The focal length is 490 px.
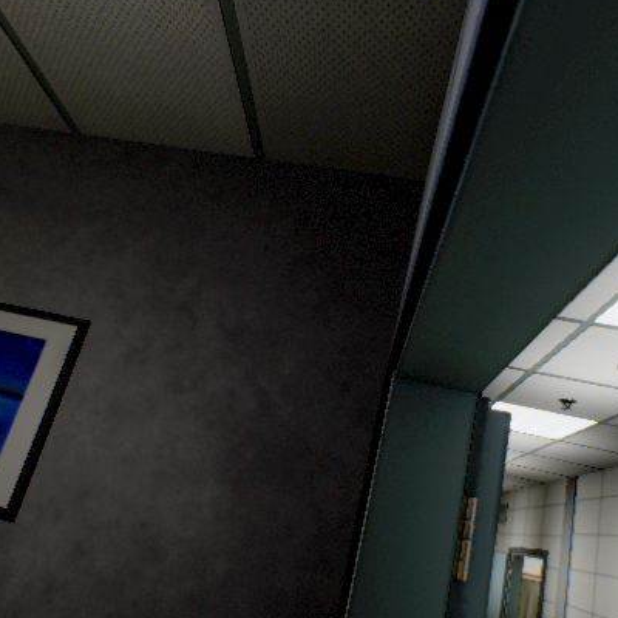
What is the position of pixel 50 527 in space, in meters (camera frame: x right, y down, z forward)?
(-1.04, 0.88, 1.84)

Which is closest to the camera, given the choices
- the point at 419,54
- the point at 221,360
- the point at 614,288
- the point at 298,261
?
the point at 419,54

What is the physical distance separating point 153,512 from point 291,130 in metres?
1.74

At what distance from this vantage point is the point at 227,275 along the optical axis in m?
2.28

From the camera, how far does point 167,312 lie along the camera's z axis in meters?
2.22

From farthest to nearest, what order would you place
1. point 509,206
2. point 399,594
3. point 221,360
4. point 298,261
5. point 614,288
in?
1. point 614,288
2. point 298,261
3. point 221,360
4. point 399,594
5. point 509,206

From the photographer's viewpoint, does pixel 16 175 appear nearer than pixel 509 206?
No

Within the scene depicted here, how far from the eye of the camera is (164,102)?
7.73 ft

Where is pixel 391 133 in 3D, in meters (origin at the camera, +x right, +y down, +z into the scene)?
(0.34, -0.72, 2.22)

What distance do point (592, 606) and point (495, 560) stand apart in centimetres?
381

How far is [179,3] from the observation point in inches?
75.2

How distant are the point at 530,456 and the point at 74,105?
677 cm

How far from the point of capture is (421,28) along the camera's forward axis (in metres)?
1.79

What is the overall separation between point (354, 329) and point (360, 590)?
123cm

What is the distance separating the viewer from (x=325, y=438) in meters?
1.94

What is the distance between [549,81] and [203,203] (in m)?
2.16

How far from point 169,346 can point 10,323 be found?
77 centimetres

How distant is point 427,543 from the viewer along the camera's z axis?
41.4 inches

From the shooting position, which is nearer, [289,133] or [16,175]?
[289,133]

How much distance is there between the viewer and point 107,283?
230 centimetres

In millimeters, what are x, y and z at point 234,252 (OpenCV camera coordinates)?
(-351, -247, 2330)

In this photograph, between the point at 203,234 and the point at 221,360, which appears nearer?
the point at 221,360

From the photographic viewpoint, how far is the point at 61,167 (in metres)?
2.61
